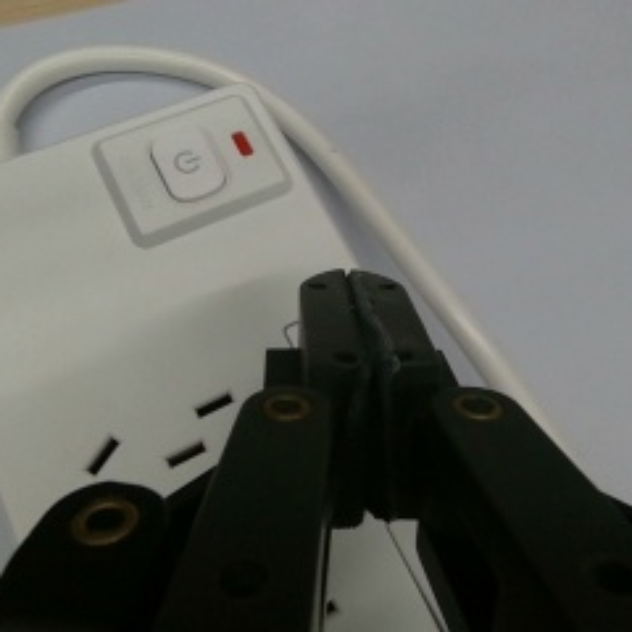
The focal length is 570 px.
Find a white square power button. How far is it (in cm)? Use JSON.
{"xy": [185, 159], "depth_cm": 13.0}
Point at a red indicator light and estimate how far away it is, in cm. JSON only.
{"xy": [240, 138], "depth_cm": 13.4}
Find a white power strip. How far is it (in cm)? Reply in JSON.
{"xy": [117, 256], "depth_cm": 12.3}
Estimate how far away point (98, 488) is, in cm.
6.3
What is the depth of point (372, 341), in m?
0.087
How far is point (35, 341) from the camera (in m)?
0.115
